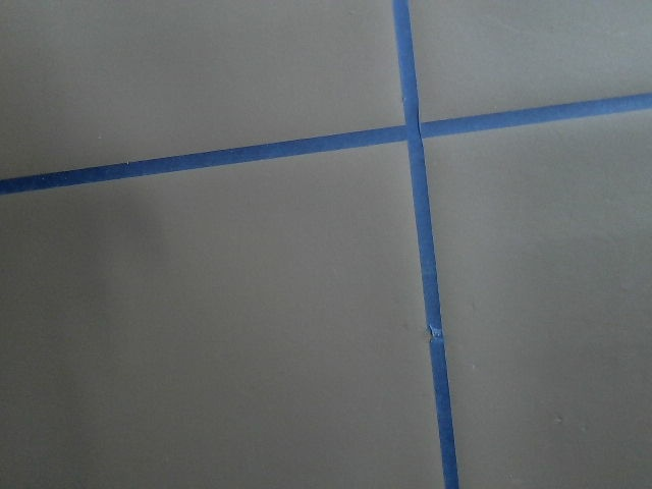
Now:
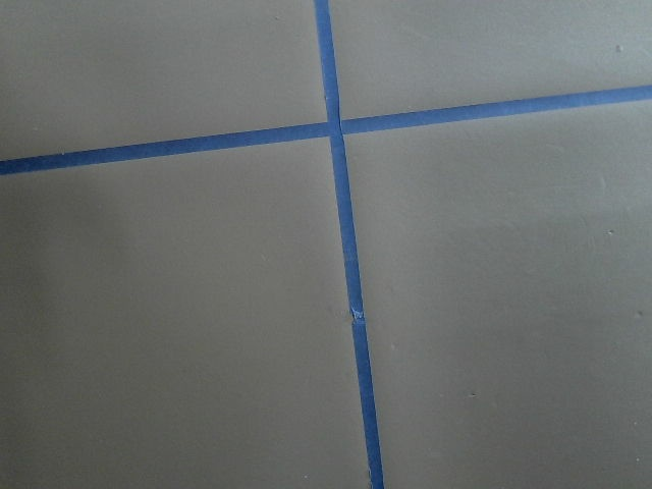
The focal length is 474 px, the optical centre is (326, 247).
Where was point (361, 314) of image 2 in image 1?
[439, 331]
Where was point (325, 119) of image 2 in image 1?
[403, 122]
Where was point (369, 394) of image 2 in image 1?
[447, 417]
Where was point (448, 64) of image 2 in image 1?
[540, 59]
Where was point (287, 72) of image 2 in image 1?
[362, 72]
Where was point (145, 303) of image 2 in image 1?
[212, 318]
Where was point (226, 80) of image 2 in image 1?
[297, 82]
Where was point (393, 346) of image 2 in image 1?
[474, 366]
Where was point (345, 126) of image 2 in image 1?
[425, 130]
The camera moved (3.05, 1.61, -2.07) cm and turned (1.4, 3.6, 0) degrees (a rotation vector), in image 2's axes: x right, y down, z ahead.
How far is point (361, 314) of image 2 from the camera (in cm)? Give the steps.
Same point in image 1: (439, 331)
Lens distortion: small
With the camera's turn undone = (439, 331) rotated by (-1.4, -3.6, 0) degrees = (408, 342)
Shift in x = 408 - 361 = 47 px
Pixels from centre = 408 - 326 = 82 px
Depth = (focal length · move right - pixels from centre · move ahead) / shift = (474 · 3.05 - 82 · (-2.07)) / 47 = (1445.7 - (-169.74)) / 47 = 1615.44 / 47 = 34.4 cm
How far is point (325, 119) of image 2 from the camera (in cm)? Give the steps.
Same point in image 1: (403, 122)
Lens distortion: small
With the camera's turn undone = (403, 122) rotated by (-1.4, -3.6, 0) degrees = (372, 135)
Shift in x = 372 - 325 = 47 px
Pixels from centre = 372 - 326 = 46 px
Depth = (focal length · move right - pixels from centre · move ahead) / shift = (474 · 3.05 - 46 · (-2.07)) / 47 = (1445.7 - (-95.22)) / 47 = 1540.92 / 47 = 32.8 cm
